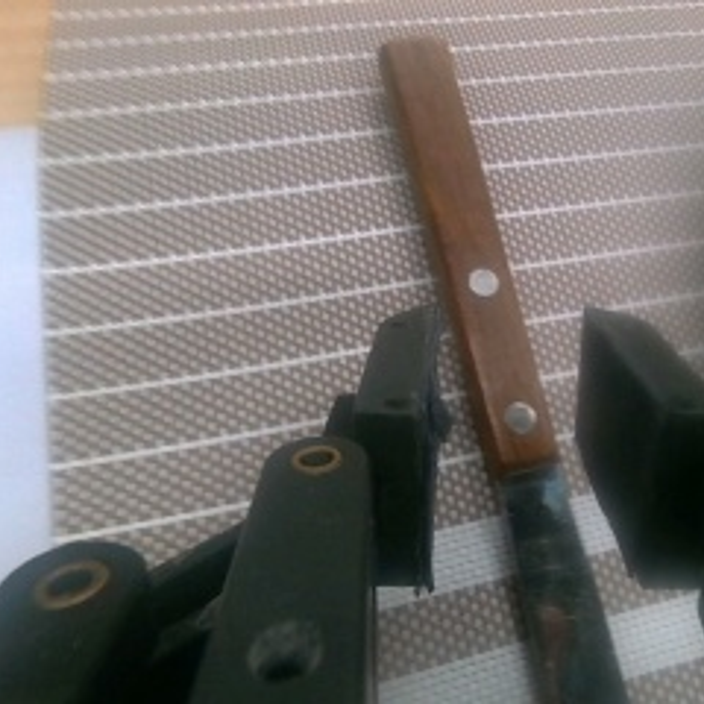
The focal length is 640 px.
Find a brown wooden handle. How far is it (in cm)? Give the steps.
Pixel: (418, 66)
Edges: (432, 263), (500, 245)
Span in the image = sqrt((500 - 432)^2 + (263 - 245)^2) = 70 px
Physical span ≈ 1.5 cm
Depth = focal length * physical span / span in the image = 640 * 1.5 / 70 = 13.7 cm
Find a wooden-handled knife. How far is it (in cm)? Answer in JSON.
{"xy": [561, 602], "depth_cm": 11.0}
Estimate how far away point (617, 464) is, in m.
0.085
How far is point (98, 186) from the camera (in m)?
0.130
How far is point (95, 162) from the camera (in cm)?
13.1
